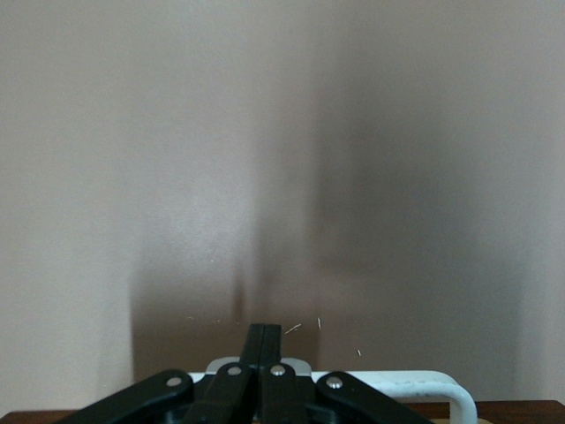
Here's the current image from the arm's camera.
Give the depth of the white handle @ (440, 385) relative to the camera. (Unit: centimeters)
15.7 cm
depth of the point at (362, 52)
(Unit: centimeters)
29.4 cm
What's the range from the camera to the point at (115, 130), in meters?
0.289 m
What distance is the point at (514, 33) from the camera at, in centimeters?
29.9 cm
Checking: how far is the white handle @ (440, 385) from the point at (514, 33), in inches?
12.1 in
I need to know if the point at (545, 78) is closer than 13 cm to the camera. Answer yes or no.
no
